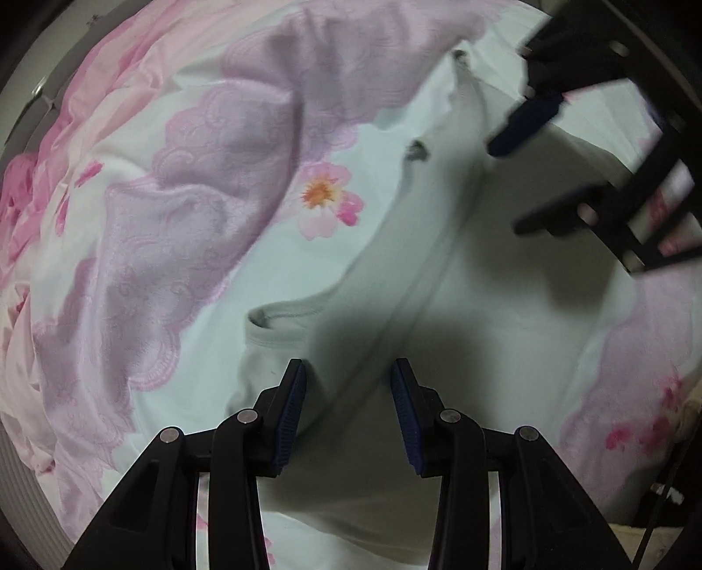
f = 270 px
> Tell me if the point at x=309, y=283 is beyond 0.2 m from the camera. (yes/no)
No
